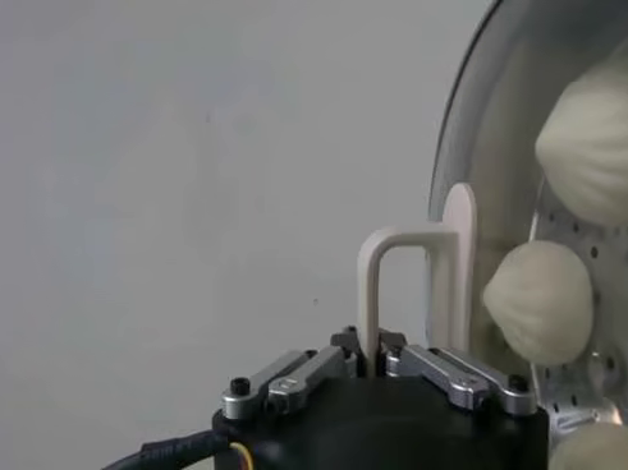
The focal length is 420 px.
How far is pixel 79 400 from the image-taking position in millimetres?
598

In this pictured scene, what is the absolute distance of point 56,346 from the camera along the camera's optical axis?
0.586 meters

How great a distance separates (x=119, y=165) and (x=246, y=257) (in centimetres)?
19.4

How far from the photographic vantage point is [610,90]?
0.546 feet

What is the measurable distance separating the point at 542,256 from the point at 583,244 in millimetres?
25

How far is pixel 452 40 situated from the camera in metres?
0.491

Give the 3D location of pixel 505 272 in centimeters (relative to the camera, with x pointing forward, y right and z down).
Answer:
(25.7, 12.2, 2.4)

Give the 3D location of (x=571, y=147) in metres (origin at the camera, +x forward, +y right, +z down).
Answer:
(0.178, 0.114, -0.039)

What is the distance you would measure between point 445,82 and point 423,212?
0.161m

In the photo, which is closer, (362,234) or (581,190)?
(581,190)

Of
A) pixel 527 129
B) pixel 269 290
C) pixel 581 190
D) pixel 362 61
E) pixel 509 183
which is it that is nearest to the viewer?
pixel 581 190

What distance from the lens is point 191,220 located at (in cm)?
54.7

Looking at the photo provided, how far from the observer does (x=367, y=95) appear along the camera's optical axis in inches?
20.02

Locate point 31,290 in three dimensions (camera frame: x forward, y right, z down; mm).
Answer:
(575, -370, 73)

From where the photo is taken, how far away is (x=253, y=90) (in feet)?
1.693

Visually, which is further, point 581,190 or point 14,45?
point 14,45

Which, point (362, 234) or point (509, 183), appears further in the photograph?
point (362, 234)

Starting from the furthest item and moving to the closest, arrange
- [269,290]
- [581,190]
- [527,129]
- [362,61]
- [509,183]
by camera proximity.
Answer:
[269,290] > [362,61] > [509,183] > [527,129] > [581,190]

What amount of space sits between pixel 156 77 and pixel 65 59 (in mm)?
110

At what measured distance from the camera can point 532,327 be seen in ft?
0.774

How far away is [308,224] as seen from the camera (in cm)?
53.9

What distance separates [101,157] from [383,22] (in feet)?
1.254

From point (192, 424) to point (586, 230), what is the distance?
1.824ft
